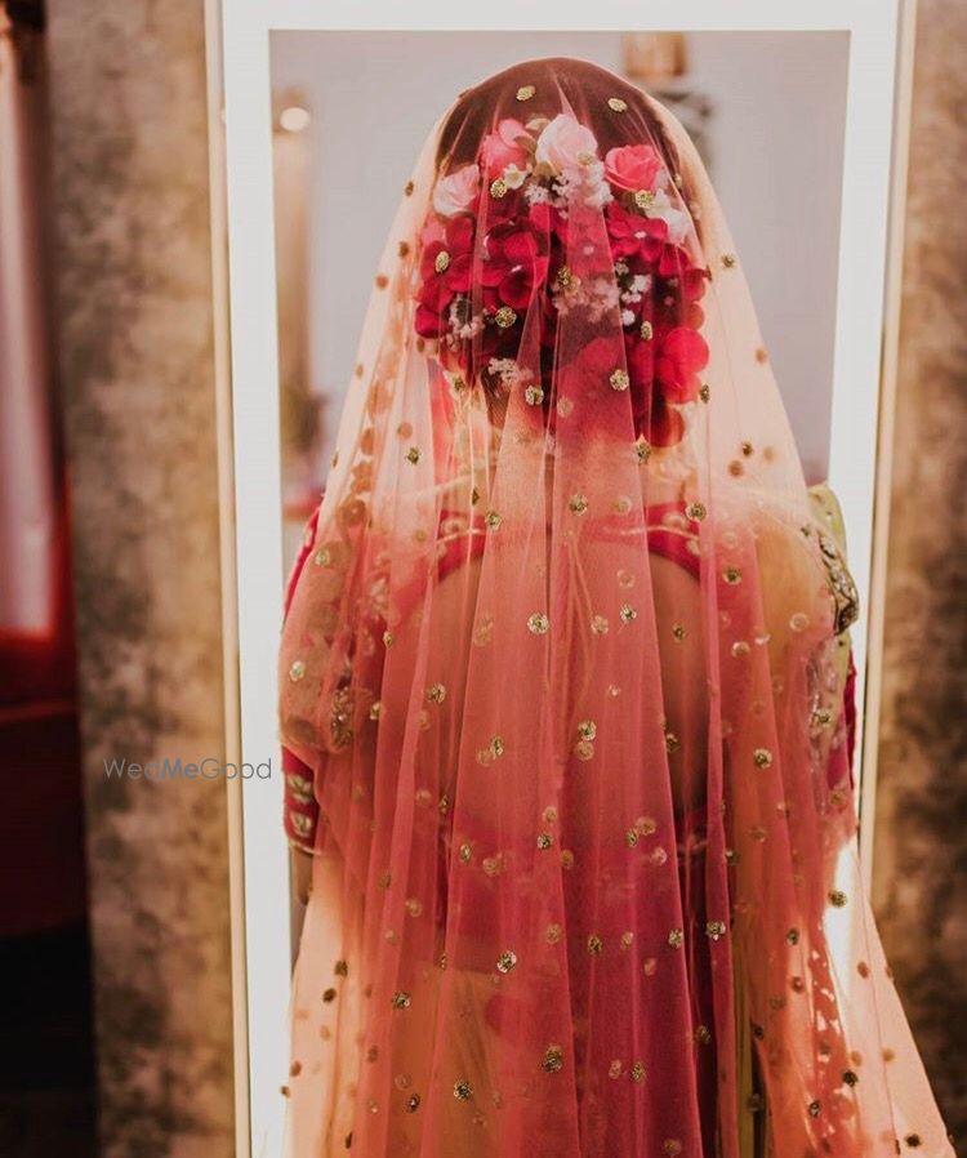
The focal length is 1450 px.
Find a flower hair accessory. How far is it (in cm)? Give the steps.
Location: (565, 267)
Opposite edges: (454, 172), (699, 388)
Size in pixels = √((699 - 454)² + (388 - 172)²) = 327 px
True size ≈ 22.7 cm
Depth = focal length · true size / size in pixels = 1450 · 22.7 / 327 = 100.7 cm
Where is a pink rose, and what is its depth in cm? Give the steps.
Location: (565, 143)
Opposite edges: (537, 150), (595, 139)
Size in pixels = √((595 - 537)² + (150 - 139)²) = 59 px
True size ≈ 4.0 cm
Depth = focal length · true size / size in pixels = 1450 · 4.0 / 59 = 98.3 cm
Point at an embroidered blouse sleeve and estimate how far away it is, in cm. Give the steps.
Location: (290, 764)
Opposite edges: (301, 849), (316, 511)
Size in pixels = √((316 - 301)² + (849 - 511)²) = 338 px
True size ≈ 28.1 cm
Depth = focal length · true size / size in pixels = 1450 · 28.1 / 338 = 120.5 cm
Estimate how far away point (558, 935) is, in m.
1.011
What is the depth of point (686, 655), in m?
1.029
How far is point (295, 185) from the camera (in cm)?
133.8
